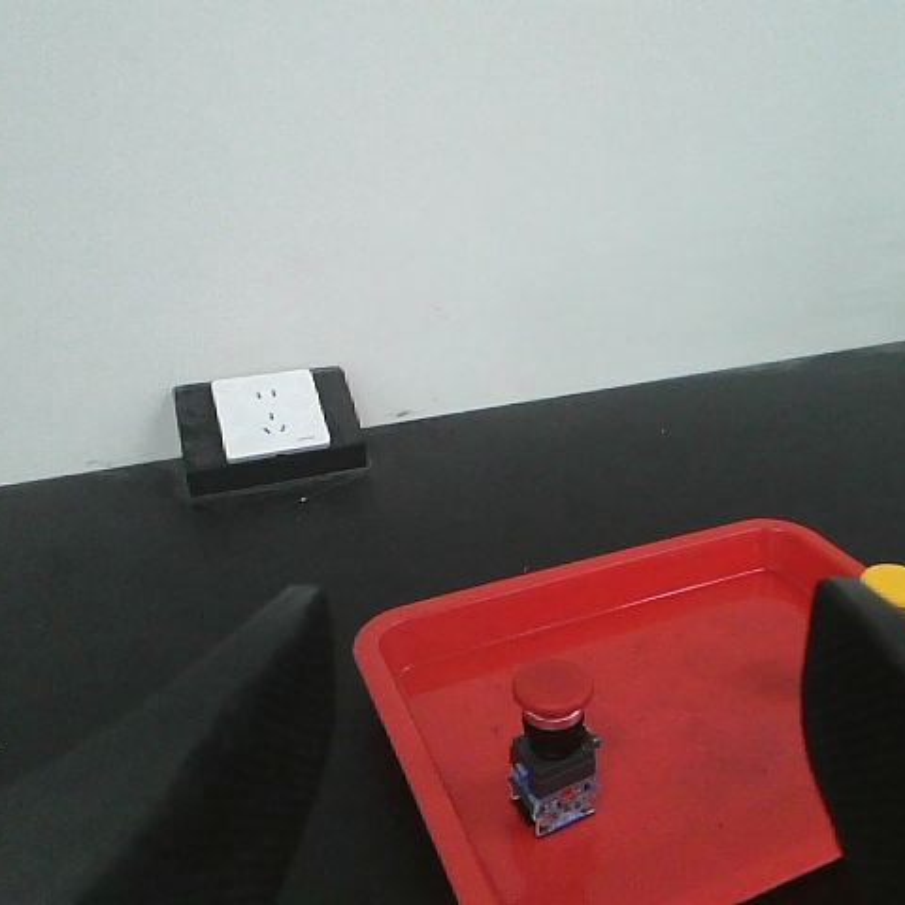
is the red cap at (551, 689) thinner than 0.6 inches across
Answer: No
Camera-to-red tray at (685, 626) range? Round it.
Answer: 24 inches
Quick check: how far is the red cap at (551, 689) from the red tray at (685, 626)? Round it.
Answer: 8 inches
Find the distance between the red cap at (551, 689) and the camera. Round it.
Answer: 17 inches
